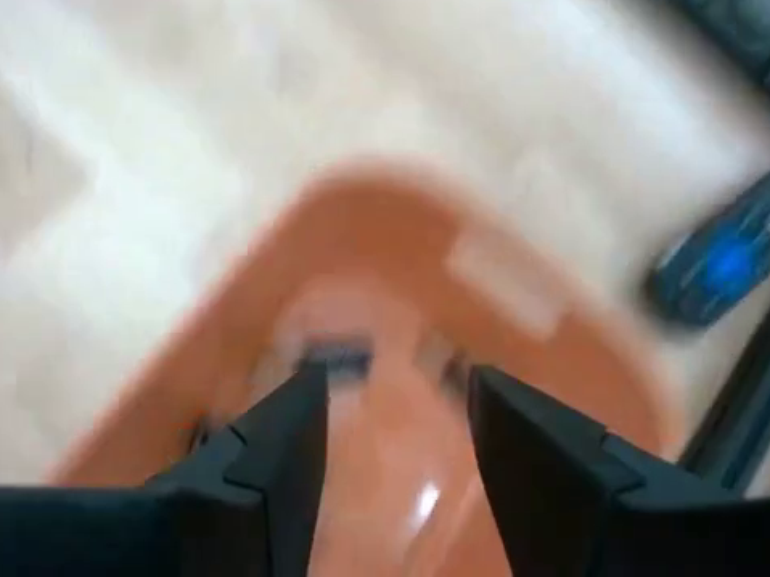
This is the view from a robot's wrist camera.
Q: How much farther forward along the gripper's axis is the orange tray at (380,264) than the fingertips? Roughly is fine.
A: Close to 0.13 m.
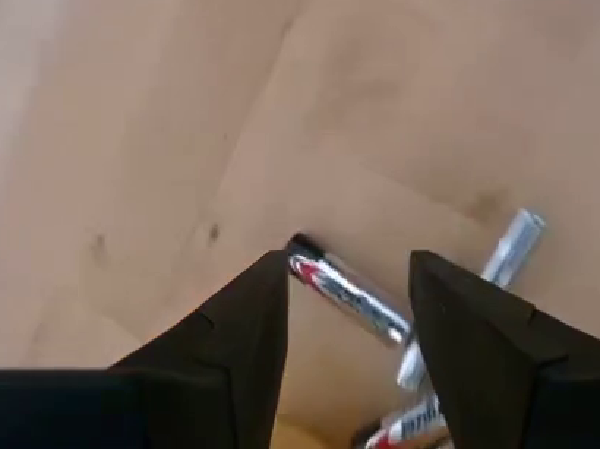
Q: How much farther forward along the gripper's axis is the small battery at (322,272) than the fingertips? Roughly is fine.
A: Close to 0.05 m.
